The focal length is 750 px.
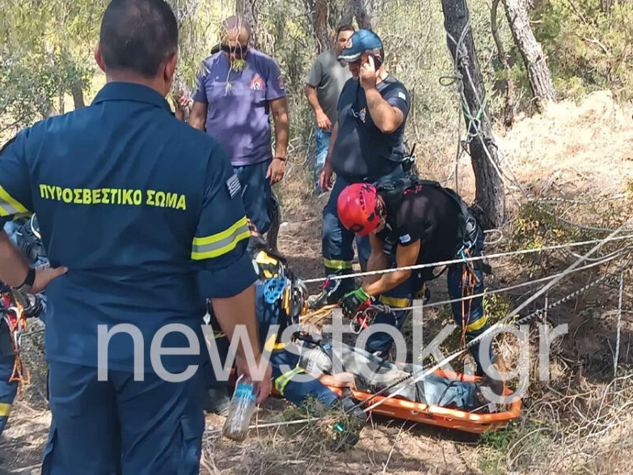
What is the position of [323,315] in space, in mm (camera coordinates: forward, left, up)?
(4601, -45, -480)

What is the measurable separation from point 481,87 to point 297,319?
10.9ft

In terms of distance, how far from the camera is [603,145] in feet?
24.6

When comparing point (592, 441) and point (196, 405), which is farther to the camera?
point (592, 441)

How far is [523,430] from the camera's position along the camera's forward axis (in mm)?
4024

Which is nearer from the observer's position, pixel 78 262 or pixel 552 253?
pixel 78 262

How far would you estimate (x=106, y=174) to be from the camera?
2.02m

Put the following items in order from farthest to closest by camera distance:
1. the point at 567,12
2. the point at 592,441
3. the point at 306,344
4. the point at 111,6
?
the point at 567,12, the point at 306,344, the point at 592,441, the point at 111,6

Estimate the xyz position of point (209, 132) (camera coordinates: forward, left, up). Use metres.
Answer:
(5.60, 0.79, 0.78)

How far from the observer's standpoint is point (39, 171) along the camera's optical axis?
205cm

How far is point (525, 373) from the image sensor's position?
4633mm

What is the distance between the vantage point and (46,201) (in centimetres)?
208

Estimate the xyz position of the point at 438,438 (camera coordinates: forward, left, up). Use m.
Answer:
(4.32, -0.71, -1.16)

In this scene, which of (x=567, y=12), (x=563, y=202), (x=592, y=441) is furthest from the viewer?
(x=567, y=12)

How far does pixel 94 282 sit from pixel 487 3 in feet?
34.5

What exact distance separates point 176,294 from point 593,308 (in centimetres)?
356

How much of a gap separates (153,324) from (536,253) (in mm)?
3710

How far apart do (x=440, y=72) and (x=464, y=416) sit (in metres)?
7.86

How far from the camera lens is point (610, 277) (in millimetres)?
4607

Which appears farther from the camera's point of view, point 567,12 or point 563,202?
point 567,12

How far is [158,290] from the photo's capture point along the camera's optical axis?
2.11 m

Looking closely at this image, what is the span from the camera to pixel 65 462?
2244 mm

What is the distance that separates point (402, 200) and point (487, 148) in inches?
94.9
